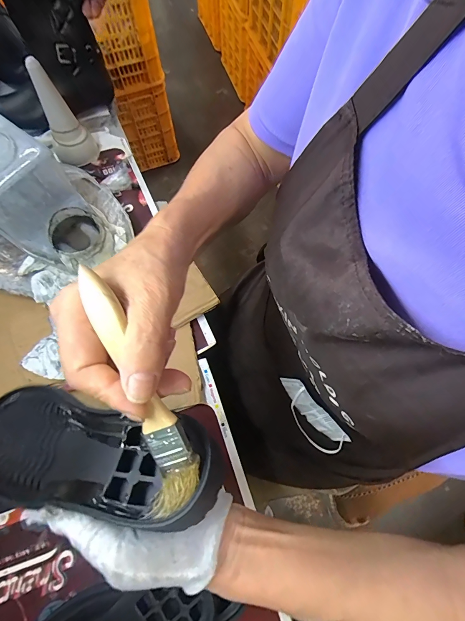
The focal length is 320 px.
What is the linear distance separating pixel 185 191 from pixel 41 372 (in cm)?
29.5

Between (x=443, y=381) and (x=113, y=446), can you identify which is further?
(x=113, y=446)

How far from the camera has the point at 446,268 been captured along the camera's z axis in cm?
15.9

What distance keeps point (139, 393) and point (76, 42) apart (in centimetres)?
62.3

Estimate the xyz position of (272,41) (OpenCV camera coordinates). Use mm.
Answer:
(148, -996, 1172)

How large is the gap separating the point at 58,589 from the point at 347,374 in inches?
15.35

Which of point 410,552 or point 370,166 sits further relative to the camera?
point 410,552

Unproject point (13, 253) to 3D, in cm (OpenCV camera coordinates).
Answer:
(-32.1, -8.4, 46.4)

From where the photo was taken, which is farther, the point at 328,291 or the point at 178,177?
the point at 178,177

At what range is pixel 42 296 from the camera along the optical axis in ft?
1.37

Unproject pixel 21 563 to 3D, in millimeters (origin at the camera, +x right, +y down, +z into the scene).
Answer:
(-231, 277, 346)

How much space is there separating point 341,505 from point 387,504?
0.07 meters

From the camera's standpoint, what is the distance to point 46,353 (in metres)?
0.39

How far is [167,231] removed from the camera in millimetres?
215

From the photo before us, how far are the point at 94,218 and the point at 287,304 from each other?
31.5 cm

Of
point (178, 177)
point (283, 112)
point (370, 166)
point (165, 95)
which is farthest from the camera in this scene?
point (178, 177)

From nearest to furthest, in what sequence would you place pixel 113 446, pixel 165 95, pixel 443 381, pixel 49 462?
pixel 443 381 → pixel 113 446 → pixel 49 462 → pixel 165 95

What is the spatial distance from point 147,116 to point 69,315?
4.719ft

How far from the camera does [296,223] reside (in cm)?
22.3

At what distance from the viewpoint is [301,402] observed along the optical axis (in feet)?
1.19

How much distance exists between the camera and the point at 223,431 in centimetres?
38.8

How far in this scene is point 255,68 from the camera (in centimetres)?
139.2

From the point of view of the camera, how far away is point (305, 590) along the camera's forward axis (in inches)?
7.95
